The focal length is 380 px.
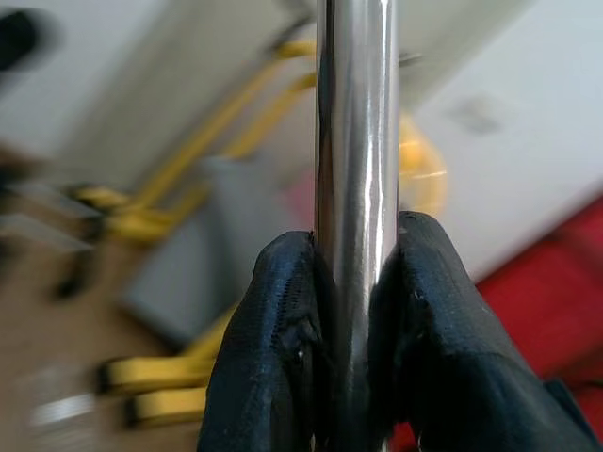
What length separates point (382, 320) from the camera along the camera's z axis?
70 mm

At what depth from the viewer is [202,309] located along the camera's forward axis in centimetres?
87.5

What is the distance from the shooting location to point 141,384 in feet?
2.691

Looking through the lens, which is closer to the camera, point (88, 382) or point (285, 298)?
point (285, 298)

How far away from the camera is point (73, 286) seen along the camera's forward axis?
87.5cm

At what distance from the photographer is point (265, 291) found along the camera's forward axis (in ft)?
0.229

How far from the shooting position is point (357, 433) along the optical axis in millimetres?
66

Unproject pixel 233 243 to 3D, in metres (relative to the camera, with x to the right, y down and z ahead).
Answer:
(-0.159, 0.050, 0.874)

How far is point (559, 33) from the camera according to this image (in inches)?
34.59

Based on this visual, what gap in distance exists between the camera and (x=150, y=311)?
907 millimetres

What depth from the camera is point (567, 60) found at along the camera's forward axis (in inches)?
35.57

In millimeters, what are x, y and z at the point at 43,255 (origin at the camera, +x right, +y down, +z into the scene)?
(-597, 79, 876)

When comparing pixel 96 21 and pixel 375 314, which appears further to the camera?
pixel 96 21

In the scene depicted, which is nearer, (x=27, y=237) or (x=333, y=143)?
(x=333, y=143)

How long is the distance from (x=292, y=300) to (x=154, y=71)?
1048mm

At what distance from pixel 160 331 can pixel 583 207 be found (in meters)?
0.999

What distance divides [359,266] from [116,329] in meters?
0.941

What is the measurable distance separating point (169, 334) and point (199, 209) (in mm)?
307

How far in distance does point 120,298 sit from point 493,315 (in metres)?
0.984

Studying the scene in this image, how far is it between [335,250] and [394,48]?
4.8cm

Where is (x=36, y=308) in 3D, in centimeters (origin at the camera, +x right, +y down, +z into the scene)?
(-57.9, 18.9, 82.6)
